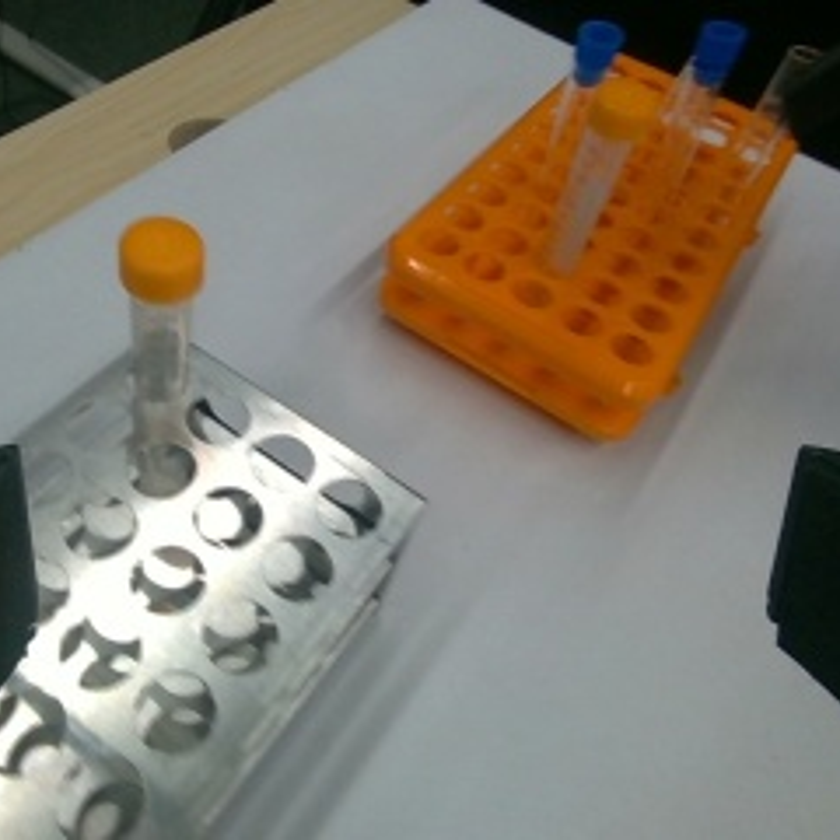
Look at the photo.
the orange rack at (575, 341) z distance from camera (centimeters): 29.4
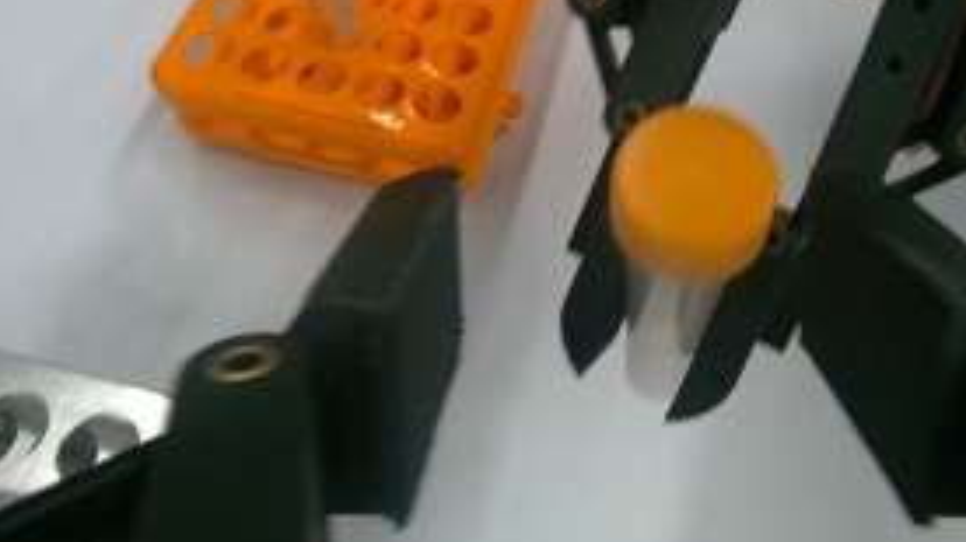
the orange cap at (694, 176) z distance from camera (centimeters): 10.1
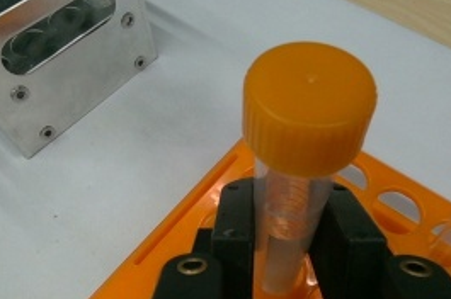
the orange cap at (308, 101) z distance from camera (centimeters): 5.4
